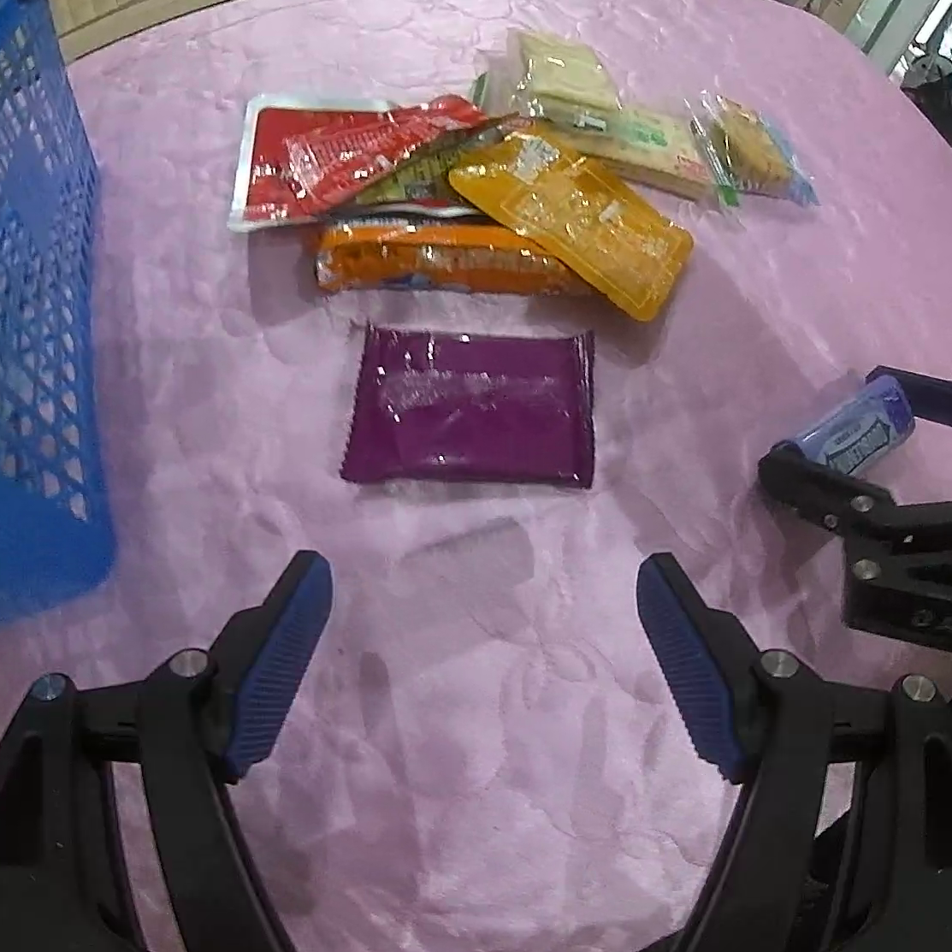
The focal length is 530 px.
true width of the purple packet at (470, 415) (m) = 0.049
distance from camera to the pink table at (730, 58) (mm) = 297
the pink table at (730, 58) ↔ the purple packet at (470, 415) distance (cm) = 36.1
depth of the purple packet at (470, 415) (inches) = 6.4
